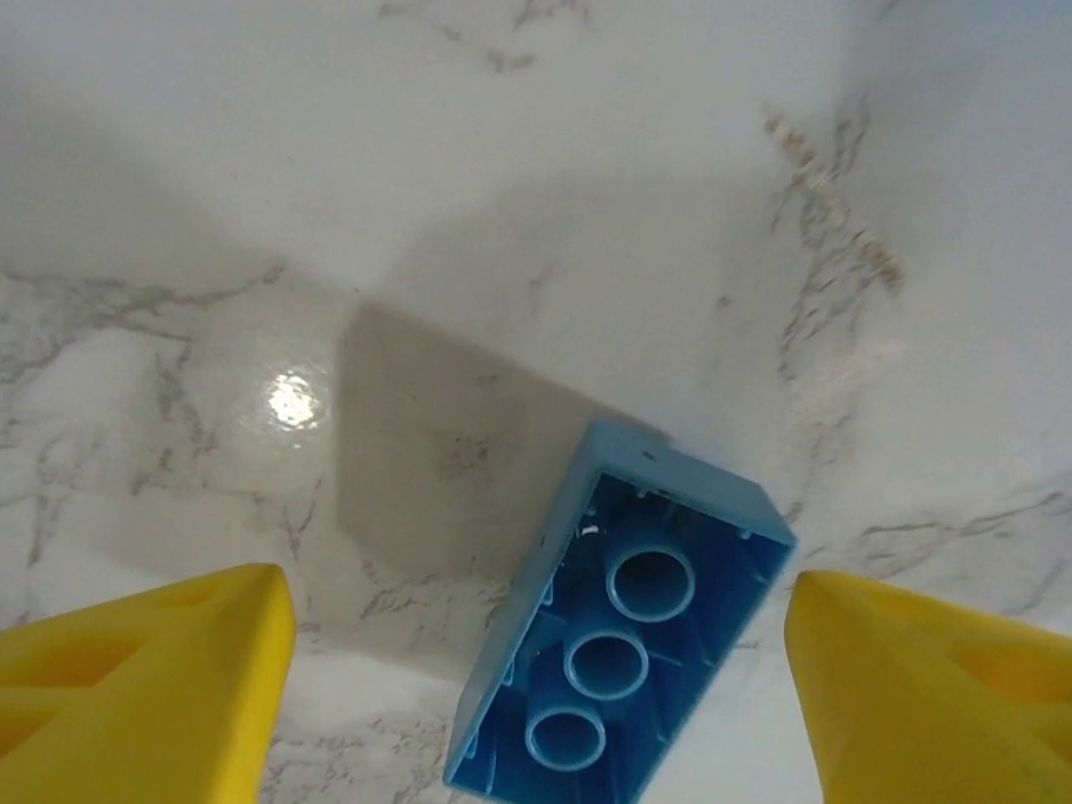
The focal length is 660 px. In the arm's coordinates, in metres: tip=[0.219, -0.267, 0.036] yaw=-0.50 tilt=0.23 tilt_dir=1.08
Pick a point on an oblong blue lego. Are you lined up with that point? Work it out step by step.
Oblong blue lego: at (620, 628)
Spot straight below the gripper: (540, 587)
Gap right in the picture ≈ 0.011 m
Gap up in the picture ≈ -0.006 m
Picture right, in the arm's axes = (cos(yaw), sin(yaw)) = (cos(-0.50), sin(-0.50)) = (0.878, -0.479)
Picture up, in the arm's axes = (-sin(yaw), cos(yaw)) = (0.479, 0.878)
Move = gap right × picture right + gap up × picture up = 0.011 × (0.878, -0.479) + (-0.006) × (0.479, 0.878) = (0.007, -0.011) m
Goal = tip + move = (0.219, -0.267) + (0.007, -0.011) = (0.226, -0.278) m
Distance to move = √(0.007² + (-0.011)²) = 0.013 m
Lined up (within 0.02 m)? 0.013 < 0.02, so yes
